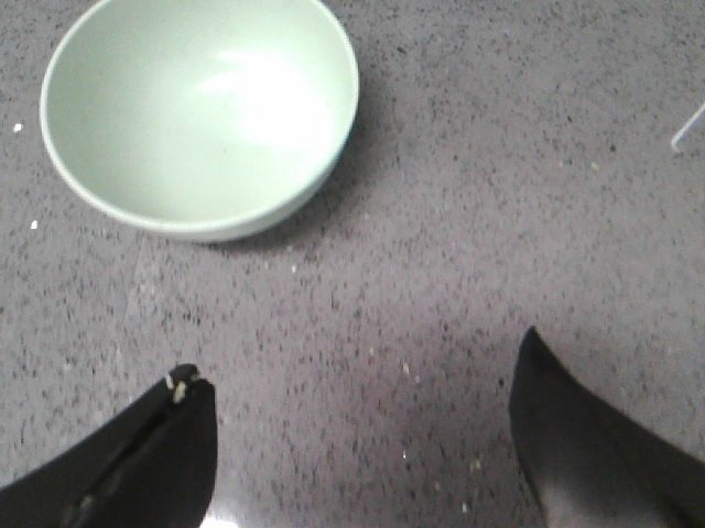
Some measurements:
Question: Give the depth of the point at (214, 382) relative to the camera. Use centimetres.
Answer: 24.5 centimetres

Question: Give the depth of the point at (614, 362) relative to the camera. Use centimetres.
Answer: 24.9 centimetres

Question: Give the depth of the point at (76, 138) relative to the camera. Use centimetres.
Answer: 24.0 centimetres

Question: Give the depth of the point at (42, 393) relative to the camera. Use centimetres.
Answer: 24.3 centimetres

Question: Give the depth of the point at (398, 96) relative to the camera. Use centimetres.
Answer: 30.4 centimetres

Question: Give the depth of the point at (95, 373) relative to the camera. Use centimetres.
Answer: 24.6 centimetres

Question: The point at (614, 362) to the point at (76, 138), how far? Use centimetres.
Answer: 26.1 centimetres

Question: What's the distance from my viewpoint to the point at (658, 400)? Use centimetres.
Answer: 24.3 centimetres

